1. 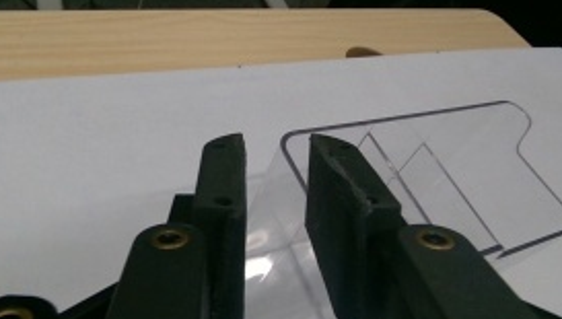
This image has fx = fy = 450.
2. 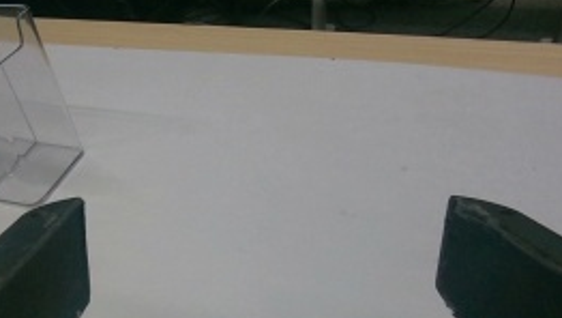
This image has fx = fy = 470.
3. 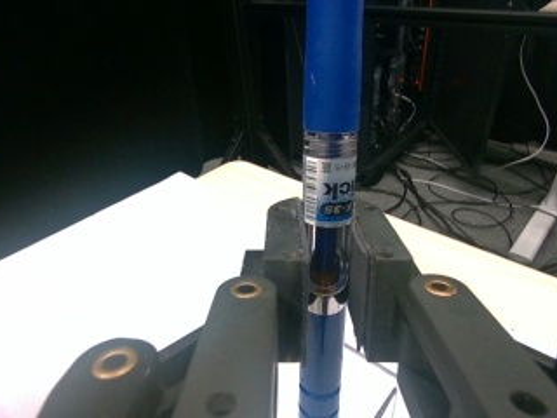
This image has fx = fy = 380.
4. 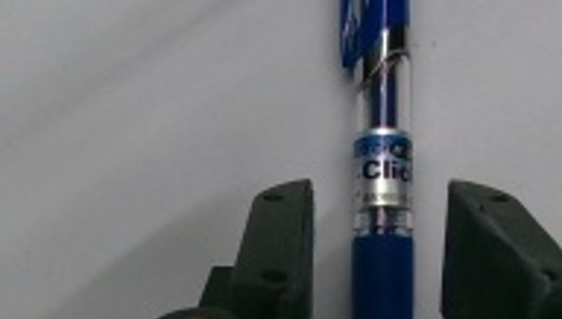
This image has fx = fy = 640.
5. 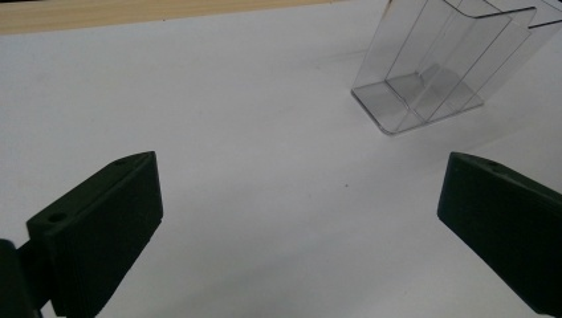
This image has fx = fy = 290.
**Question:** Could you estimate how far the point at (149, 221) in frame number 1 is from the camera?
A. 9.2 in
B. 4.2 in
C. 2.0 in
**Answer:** A

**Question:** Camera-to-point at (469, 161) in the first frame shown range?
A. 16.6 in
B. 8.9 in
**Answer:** B

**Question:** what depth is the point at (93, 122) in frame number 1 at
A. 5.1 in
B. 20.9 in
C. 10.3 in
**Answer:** C

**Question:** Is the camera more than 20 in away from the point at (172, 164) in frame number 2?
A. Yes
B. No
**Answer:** B

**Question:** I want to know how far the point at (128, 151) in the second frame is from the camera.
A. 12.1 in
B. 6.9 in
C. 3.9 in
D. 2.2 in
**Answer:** A

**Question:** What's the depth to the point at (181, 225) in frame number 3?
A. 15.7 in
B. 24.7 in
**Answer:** A

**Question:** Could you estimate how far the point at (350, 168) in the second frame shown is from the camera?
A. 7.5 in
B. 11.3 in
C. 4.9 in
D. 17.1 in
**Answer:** B

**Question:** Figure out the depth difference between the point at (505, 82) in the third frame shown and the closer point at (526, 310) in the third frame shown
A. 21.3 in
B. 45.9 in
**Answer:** B

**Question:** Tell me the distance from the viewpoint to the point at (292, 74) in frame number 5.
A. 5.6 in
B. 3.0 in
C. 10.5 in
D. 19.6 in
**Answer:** C

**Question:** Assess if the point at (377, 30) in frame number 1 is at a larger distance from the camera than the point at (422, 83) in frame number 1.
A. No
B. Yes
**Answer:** B

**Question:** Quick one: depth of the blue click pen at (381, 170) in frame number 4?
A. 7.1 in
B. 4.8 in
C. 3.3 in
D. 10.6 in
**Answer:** B

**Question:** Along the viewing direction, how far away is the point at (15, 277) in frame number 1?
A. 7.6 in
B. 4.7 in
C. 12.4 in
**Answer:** A

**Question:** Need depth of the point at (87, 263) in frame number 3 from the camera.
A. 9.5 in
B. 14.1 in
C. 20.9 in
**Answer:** B

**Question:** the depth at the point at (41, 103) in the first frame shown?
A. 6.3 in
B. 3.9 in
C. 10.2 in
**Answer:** C

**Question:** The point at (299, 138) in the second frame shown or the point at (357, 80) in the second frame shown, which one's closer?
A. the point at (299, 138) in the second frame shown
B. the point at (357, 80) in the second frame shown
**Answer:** A

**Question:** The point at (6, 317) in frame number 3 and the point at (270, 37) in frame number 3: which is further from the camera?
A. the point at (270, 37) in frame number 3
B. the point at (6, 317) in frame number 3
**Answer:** A

